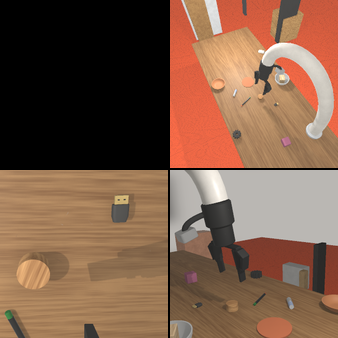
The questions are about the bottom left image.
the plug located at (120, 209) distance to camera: 8.8 in
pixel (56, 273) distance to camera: 9.7 in
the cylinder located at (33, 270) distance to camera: 8.6 in
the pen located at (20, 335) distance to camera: 10.3 in
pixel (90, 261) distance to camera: 9.8 in
